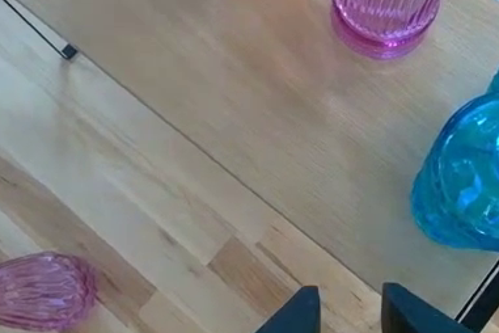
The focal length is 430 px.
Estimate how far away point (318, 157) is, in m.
0.26
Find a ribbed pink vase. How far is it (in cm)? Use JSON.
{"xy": [379, 20], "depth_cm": 24.0}
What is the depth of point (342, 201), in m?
0.25
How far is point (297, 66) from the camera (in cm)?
26.4
